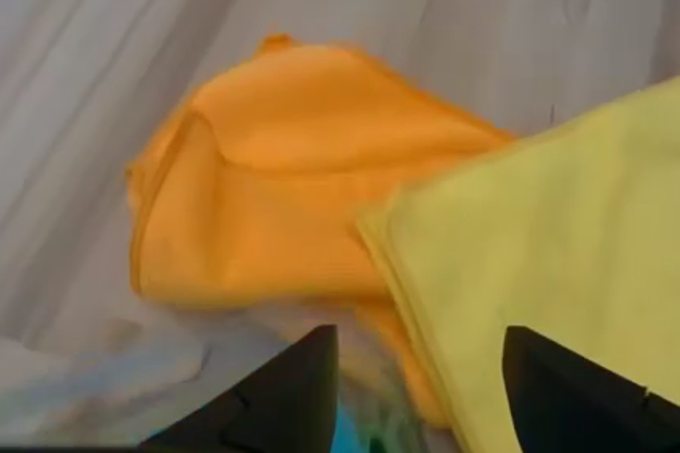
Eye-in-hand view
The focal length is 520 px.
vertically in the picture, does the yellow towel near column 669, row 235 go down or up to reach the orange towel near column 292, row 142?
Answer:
up
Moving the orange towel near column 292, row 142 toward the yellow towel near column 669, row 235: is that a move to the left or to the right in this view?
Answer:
right
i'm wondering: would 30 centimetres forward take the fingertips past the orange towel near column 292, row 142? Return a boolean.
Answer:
true
